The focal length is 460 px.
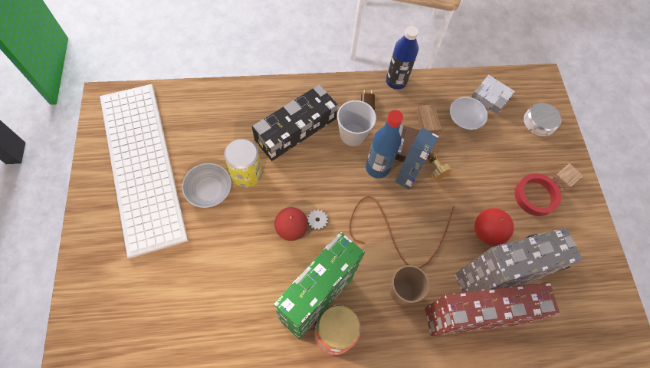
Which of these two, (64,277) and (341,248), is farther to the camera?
(64,277)

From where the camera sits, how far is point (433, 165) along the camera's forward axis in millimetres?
1092

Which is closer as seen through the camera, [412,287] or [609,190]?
[412,287]

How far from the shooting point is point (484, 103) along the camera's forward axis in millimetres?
1189

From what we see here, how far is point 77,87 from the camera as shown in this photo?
2.179 m

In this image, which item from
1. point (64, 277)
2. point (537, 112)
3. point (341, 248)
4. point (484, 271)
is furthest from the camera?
point (537, 112)

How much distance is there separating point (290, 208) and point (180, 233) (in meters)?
0.249

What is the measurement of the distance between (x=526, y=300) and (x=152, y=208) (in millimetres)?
800

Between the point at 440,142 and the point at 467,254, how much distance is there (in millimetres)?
290

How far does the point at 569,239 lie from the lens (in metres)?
0.832

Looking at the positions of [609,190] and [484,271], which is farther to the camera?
[609,190]

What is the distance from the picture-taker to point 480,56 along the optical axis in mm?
2375

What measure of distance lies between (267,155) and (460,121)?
1.642 ft

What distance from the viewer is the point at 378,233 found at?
1044mm

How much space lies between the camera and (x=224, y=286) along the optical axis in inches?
38.56

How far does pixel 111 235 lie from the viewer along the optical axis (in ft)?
3.321

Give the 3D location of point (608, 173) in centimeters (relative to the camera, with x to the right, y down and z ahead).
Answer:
(132.5, -4.8, 212.9)

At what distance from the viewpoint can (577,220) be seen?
1.081 m

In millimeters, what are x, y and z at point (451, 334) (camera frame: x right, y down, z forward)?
(268, 318, 962)

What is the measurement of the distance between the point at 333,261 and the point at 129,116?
0.666 metres

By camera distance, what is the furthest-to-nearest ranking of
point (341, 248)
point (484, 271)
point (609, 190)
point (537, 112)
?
1. point (609, 190)
2. point (537, 112)
3. point (484, 271)
4. point (341, 248)

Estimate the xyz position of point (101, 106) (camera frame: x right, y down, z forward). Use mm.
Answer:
(-555, -193, 1131)

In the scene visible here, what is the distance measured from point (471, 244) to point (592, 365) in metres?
0.342
